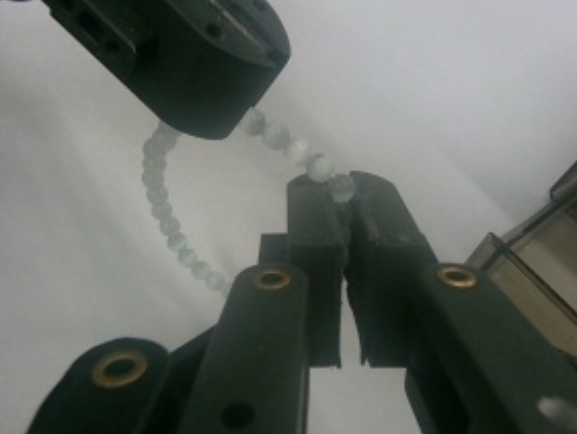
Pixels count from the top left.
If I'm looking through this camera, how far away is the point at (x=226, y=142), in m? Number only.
0.196

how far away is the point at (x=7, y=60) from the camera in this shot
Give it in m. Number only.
0.214

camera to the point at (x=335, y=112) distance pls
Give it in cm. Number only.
21.2

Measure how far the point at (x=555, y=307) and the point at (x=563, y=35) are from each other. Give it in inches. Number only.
8.4

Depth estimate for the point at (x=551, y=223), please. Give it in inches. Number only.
7.2

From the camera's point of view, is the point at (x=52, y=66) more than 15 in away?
No.

